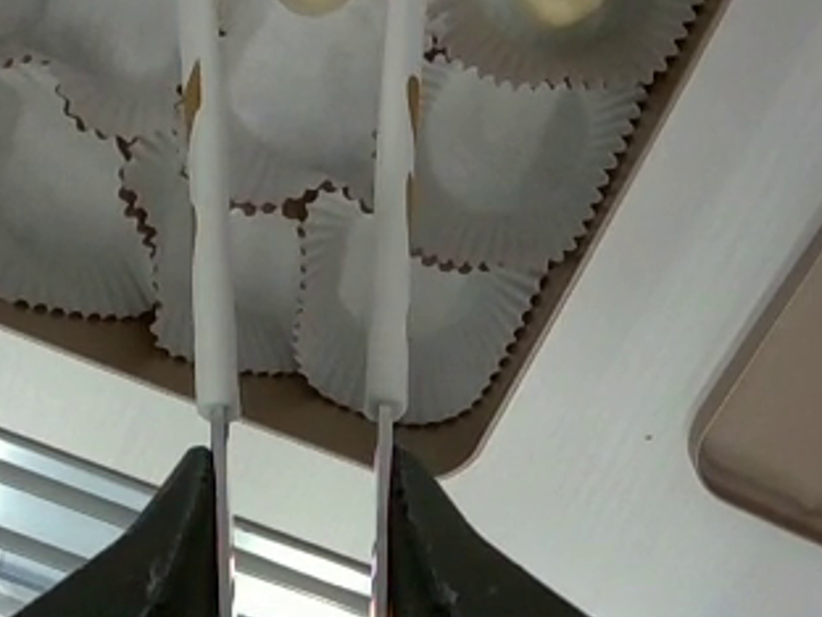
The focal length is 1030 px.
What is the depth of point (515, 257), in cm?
29.9
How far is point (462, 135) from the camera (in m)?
0.305
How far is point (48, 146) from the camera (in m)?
0.329
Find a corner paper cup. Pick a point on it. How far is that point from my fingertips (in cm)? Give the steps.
Where the fingertips would meet: pixel (300, 458), depth ≈ 14.9 cm
Corner paper cup: pixel (17, 191), depth ≈ 33.3 cm
Ahead = object depth - fingertip depth = 33.3 - 14.9 = 18.4 cm
Right of the fingertips ≈ -9.4 cm
Down from the fingertips ≈ -6.0 cm
Total distance = √(ahead² + right² + down²) = √(18.4² + (-9.4)² + (-6.0)²) = 21.5 cm
